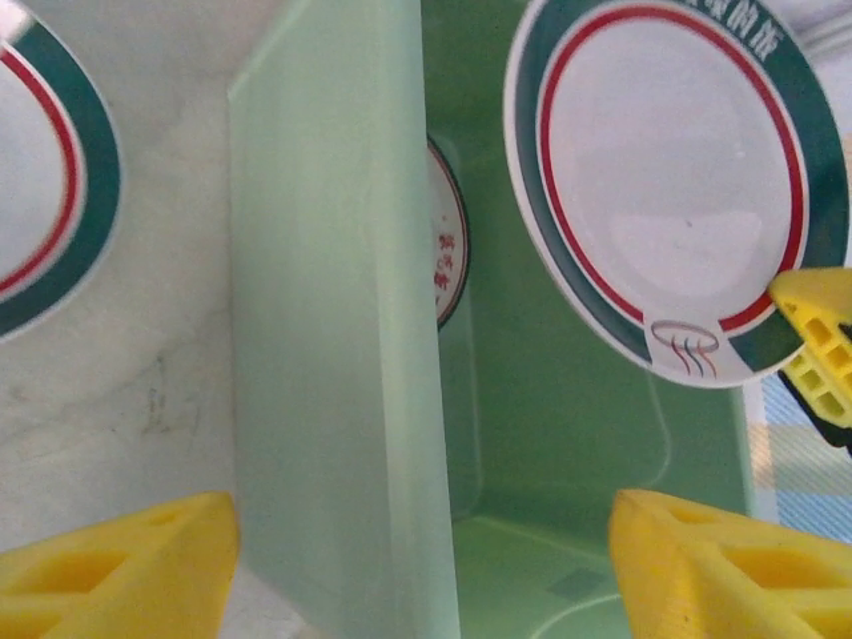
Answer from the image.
Lateral shift needed to align the end effector with the green-rimmed plate @ x=675, y=153?
[1] left: 112 millimetres [2] right: 112 millimetres
2
Is the gripper going to be short of the green-rimmed plate @ x=675, y=153 even after moving 90 millimetres in the direction it points?
[1] Yes [2] No
1
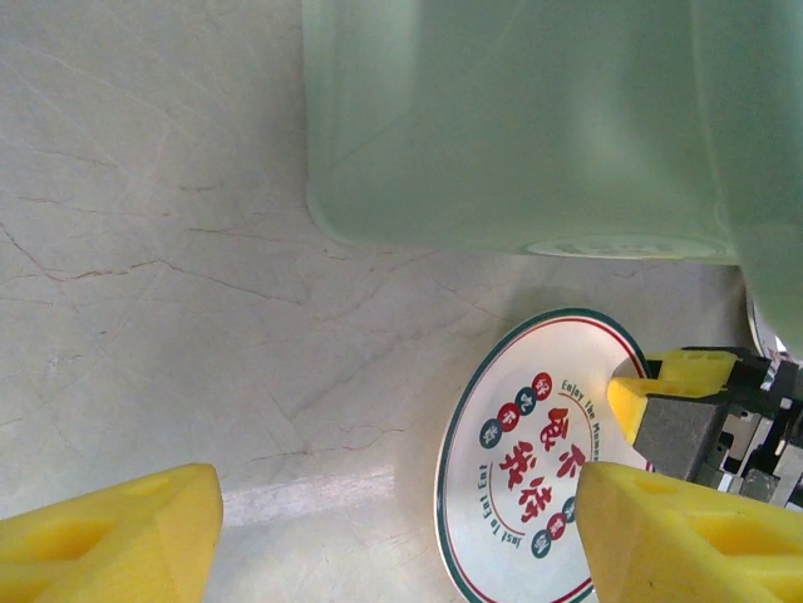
Lateral shift needed to align the end effector with the plate @ x=533, y=417?
[1] right: 81 millimetres [2] left: 81 millimetres
1
Is the gripper going to be short of the plate @ x=533, y=417 even after moving 400 millimetres in the direction it points?
[1] Yes [2] No
2
